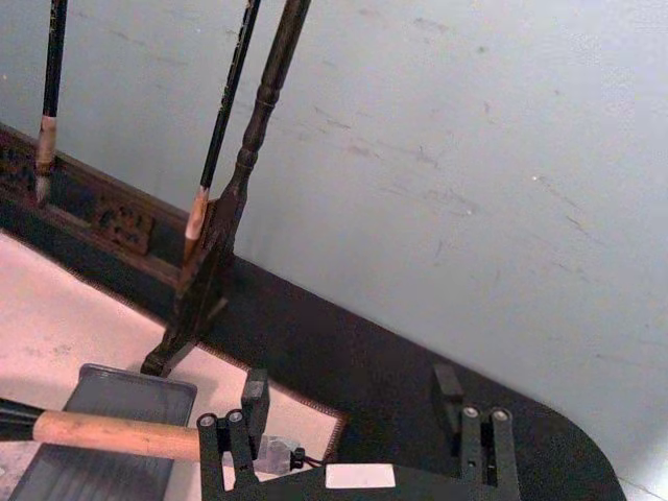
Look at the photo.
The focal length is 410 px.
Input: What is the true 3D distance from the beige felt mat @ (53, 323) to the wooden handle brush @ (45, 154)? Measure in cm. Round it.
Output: approximately 12 cm
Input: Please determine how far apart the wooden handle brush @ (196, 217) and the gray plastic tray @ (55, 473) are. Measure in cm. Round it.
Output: approximately 15 cm
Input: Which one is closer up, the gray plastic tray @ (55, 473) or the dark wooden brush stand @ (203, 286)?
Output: the gray plastic tray
